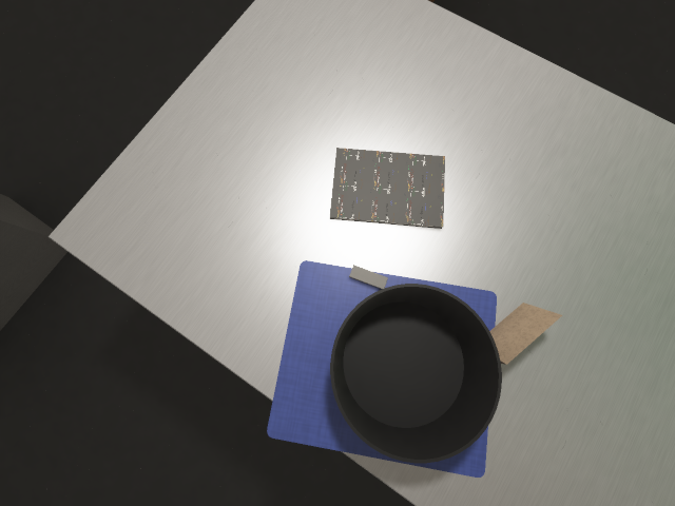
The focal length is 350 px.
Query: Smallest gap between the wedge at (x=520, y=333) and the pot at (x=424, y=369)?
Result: 0.019 m.
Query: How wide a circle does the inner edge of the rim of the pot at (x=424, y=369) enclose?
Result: 0.227 m.
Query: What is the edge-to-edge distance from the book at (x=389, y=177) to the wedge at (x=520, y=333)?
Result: 0.185 m.
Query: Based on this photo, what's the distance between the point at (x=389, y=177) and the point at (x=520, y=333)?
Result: 0.341 m.
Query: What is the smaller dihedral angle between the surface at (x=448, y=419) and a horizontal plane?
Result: 80°.
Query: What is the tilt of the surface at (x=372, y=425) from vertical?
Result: 10°.
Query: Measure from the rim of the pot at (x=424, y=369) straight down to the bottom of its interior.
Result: 0.097 m.
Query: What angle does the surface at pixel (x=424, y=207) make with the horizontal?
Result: 0°.
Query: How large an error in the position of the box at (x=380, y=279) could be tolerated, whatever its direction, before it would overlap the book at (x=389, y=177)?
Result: 0.083 m.
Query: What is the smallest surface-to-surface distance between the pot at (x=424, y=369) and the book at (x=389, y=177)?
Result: 0.131 m.
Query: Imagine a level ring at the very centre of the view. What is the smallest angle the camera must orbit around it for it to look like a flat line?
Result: 77°.
